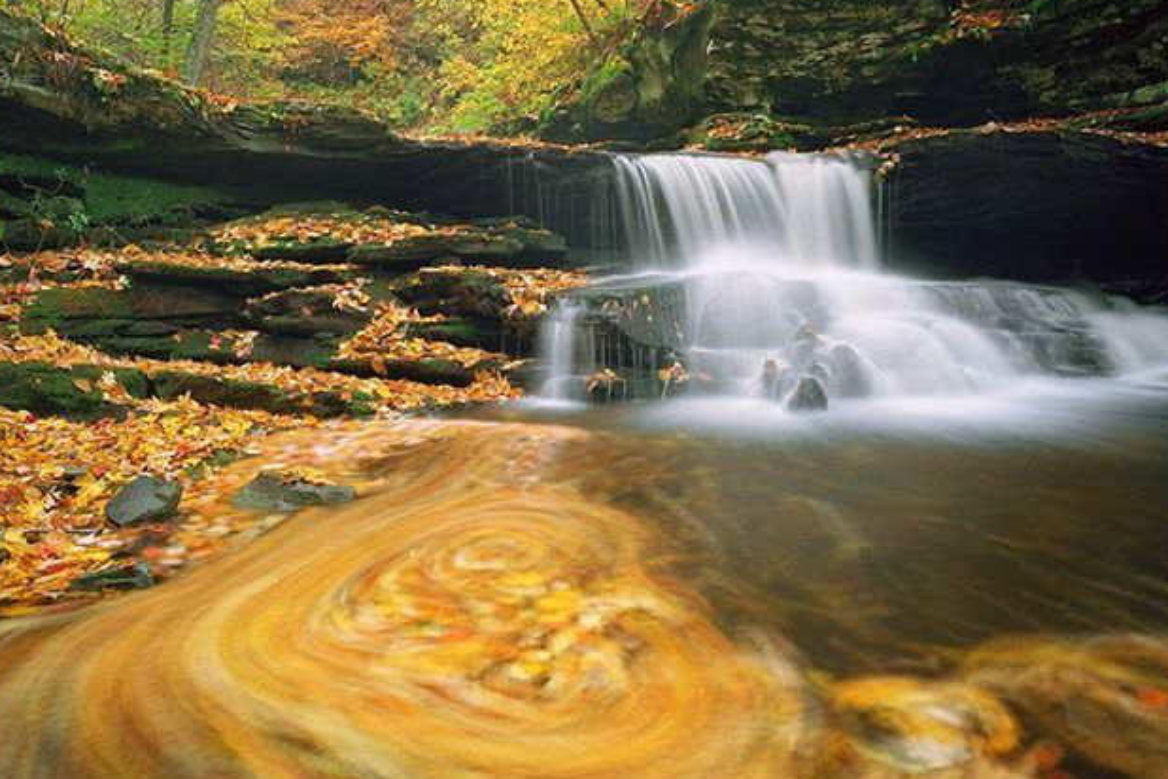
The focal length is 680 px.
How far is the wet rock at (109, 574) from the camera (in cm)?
299.0
